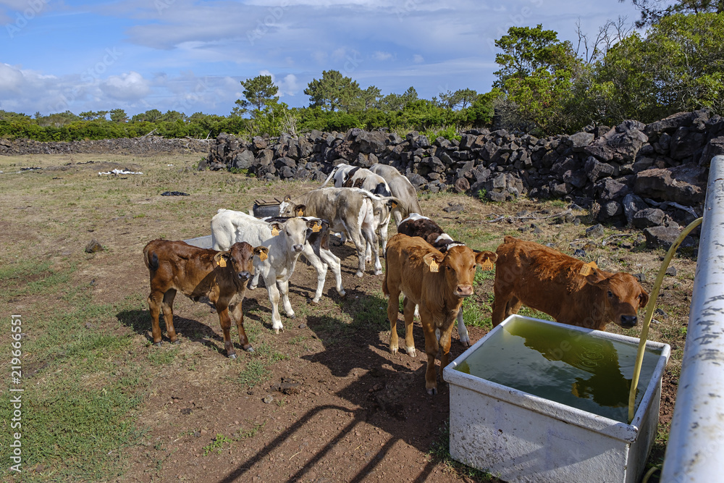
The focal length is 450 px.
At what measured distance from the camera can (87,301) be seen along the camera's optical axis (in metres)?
7.75

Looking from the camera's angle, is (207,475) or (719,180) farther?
(207,475)

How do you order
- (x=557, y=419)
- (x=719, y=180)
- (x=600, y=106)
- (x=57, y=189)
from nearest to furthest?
(x=719, y=180) → (x=557, y=419) → (x=600, y=106) → (x=57, y=189)

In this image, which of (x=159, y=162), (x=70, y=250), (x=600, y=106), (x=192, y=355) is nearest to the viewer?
(x=192, y=355)

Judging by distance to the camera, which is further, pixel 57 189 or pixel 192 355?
pixel 57 189

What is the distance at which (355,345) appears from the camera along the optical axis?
634 cm

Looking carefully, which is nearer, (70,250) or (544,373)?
(544,373)

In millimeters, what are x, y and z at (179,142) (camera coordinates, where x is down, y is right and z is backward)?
(-9225, -17001, -41906)

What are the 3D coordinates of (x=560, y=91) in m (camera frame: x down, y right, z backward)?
(-5.91, 7.84, -17.77)

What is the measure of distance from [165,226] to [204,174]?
12292 mm

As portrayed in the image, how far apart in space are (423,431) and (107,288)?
6625mm

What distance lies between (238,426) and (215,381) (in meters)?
0.99

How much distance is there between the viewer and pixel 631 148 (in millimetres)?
12945

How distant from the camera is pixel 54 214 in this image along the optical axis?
14586 millimetres

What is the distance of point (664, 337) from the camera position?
6.03 meters

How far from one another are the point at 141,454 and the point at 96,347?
2.53m

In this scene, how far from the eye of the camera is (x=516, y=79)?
816 inches

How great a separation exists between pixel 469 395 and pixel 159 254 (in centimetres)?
455

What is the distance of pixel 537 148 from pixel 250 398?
1409cm

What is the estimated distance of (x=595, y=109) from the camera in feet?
54.4

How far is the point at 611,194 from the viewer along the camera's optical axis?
12070mm

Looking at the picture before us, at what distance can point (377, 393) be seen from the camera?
5.20 metres

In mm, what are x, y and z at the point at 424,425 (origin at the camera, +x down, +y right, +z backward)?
(1895, 646, -4645)
